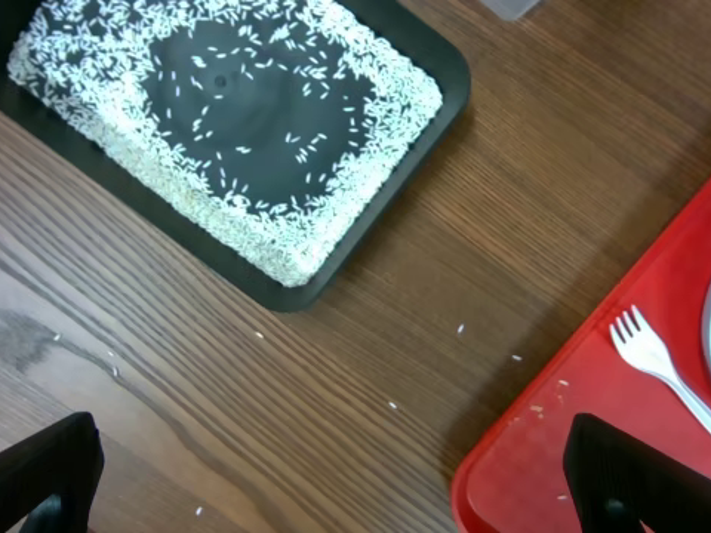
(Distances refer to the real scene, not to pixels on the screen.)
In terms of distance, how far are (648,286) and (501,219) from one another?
0.108 meters

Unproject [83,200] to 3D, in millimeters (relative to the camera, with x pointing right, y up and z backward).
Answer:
(-187, 45, -322)

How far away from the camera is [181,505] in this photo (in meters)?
0.354

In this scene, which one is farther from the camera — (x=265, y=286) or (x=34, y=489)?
(x=265, y=286)

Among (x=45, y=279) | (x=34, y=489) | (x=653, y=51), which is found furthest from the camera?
(x=45, y=279)

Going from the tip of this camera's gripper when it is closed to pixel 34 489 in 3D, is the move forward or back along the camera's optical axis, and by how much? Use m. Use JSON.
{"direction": "back", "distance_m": 0.022}

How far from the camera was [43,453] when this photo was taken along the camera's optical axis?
75mm

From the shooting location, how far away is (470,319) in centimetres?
33.2

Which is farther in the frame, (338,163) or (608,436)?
(338,163)

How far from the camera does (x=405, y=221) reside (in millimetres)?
323

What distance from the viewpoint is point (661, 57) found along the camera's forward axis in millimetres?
309

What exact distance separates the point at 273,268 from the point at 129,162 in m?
0.119

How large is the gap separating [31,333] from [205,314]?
129 millimetres

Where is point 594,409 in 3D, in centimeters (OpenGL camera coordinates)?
(16.6, -9.9, -33.9)

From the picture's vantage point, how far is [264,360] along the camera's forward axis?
33.7 centimetres

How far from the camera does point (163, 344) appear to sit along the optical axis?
336mm

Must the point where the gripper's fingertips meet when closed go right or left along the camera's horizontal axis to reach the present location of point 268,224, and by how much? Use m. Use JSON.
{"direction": "left", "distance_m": 0.053}

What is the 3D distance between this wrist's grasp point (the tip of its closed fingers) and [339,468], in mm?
278

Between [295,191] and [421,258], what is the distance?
95mm

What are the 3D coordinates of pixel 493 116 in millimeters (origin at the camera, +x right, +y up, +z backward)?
(89, 97, -314)

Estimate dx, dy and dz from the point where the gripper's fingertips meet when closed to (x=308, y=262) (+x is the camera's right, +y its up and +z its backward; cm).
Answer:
(-2.7, 3.6, -22.8)

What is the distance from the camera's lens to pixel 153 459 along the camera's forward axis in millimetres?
348

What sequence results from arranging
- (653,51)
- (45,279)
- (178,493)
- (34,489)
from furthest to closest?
(178,493)
(45,279)
(653,51)
(34,489)

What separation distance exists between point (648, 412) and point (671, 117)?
198 millimetres

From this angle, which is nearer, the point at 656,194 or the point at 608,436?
the point at 608,436

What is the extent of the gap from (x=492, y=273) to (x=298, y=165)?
148 millimetres

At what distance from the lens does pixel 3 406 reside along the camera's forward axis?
0.343 m
